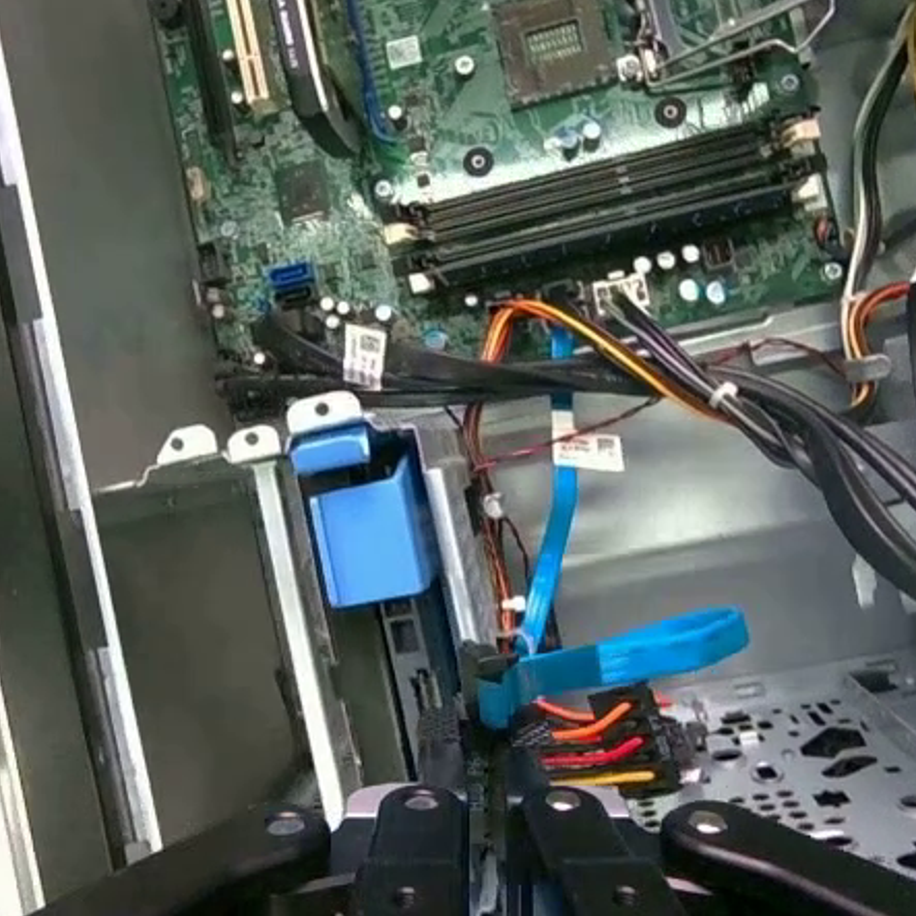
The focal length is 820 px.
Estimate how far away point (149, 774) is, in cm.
18.5
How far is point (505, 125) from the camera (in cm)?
32.2
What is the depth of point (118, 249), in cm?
26.7
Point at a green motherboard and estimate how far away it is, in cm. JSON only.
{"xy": [426, 120], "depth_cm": 32.6}
